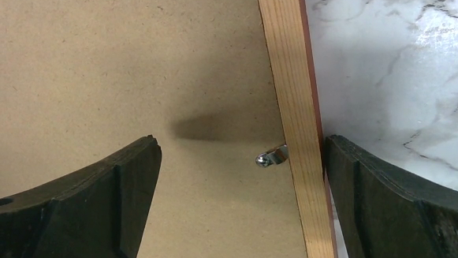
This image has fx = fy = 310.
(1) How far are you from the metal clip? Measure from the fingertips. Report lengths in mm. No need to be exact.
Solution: 19
